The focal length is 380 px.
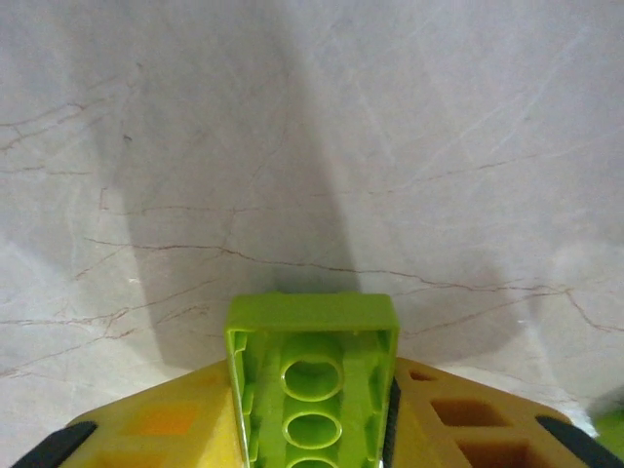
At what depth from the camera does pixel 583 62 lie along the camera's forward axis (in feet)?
0.21

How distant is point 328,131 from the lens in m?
0.07

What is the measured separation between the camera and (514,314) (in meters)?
0.09

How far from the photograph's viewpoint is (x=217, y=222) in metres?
0.08

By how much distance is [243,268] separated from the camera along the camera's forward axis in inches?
3.24

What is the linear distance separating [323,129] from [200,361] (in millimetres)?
63

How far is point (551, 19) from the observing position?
0.06 m

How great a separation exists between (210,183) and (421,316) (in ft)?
0.18

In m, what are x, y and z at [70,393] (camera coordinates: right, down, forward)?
(-0.062, 0.041, 0.099)

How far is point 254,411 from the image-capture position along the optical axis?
3.30 inches

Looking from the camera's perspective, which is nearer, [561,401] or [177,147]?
[177,147]

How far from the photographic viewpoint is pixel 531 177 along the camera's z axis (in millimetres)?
74

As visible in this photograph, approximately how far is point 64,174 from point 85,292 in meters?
0.03

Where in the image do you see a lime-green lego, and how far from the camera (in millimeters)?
(312, 380), 78 millimeters

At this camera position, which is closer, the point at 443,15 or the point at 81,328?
the point at 443,15

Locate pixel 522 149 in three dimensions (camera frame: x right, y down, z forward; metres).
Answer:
(0.040, -0.016, 0.072)

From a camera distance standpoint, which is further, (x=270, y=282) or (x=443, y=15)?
(x=270, y=282)
